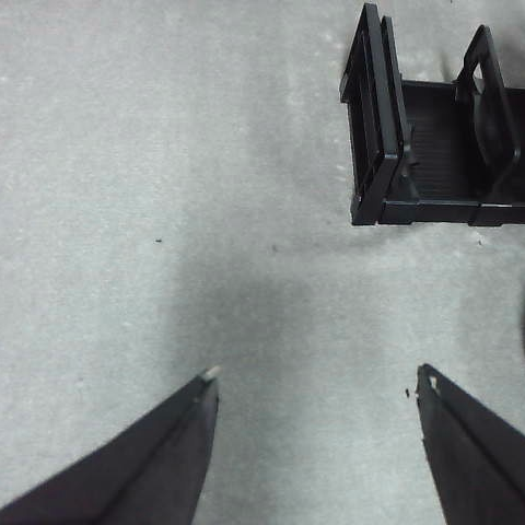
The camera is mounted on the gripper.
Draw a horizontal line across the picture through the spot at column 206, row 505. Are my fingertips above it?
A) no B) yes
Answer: B
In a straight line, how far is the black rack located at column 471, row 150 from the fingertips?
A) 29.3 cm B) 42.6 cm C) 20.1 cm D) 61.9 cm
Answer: A
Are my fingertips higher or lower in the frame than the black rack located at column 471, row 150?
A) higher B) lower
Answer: B
